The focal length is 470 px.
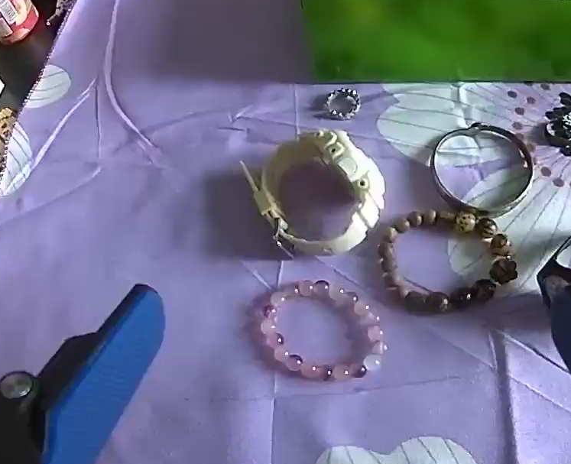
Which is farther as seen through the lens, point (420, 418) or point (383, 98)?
point (383, 98)

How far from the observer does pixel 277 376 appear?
223 mm

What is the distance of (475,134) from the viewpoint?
25.5 centimetres

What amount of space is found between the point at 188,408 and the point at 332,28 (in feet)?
0.711

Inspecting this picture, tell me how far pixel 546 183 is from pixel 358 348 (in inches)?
5.46

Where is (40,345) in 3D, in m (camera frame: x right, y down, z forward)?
(-0.148, 0.073, 0.249)

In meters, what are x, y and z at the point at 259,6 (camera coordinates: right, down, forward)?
(-0.024, -0.171, 0.330)

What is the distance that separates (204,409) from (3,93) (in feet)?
1.058

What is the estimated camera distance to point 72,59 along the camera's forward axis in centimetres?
34.4

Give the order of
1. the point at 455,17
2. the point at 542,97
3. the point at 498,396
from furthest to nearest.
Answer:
the point at 542,97, the point at 455,17, the point at 498,396

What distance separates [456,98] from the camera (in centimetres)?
26.7

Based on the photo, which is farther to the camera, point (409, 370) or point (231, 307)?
point (231, 307)

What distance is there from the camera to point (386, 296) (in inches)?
9.02

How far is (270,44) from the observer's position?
0.311 m

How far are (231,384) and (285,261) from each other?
0.071 m

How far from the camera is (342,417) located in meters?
0.209

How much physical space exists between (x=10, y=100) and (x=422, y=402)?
0.384m

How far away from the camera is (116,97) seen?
315 mm

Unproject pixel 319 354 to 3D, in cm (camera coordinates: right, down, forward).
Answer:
(1.5, 6.0, 22.3)

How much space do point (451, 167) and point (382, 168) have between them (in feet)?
0.128

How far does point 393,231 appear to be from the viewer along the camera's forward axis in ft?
0.773

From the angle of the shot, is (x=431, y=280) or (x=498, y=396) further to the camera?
(x=431, y=280)

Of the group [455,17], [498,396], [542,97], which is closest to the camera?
[498,396]
